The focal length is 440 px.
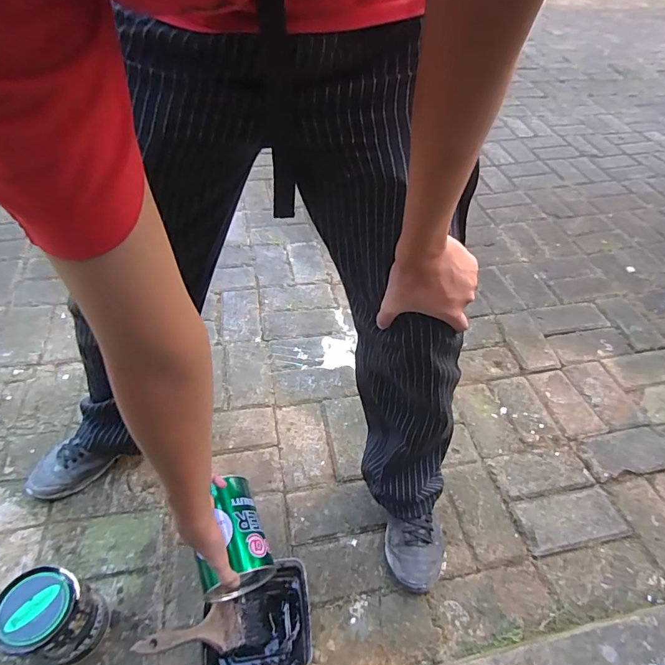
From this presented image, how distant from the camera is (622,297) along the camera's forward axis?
4.377ft

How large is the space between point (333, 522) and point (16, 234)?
135.1 centimetres

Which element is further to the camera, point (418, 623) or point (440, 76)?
point (418, 623)

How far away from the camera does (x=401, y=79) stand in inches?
17.33

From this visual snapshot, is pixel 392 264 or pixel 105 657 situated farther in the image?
pixel 105 657

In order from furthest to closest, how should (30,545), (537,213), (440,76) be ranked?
(537,213) > (30,545) > (440,76)

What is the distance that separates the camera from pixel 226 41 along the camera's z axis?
0.410 meters

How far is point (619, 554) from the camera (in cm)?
76.5

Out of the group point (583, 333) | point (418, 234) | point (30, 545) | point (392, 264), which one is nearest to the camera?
point (418, 234)

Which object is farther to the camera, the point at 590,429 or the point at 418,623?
the point at 590,429

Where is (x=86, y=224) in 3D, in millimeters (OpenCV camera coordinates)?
(-117, -50, 220)

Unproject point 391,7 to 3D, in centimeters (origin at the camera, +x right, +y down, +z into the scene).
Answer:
(5.4, -28.8, 42.1)

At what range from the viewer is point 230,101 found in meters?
0.443

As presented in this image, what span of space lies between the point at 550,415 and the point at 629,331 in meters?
0.435

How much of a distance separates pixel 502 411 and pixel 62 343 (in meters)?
1.101

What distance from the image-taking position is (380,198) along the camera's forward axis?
470 millimetres

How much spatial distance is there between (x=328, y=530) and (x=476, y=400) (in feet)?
1.585

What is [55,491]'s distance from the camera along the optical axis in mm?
818

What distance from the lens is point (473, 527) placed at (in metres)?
0.806

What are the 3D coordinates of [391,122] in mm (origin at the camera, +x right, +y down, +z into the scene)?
(59, -201, 449)

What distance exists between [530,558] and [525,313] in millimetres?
707

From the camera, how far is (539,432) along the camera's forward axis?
38.68 inches

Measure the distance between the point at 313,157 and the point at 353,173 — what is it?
1.84 inches
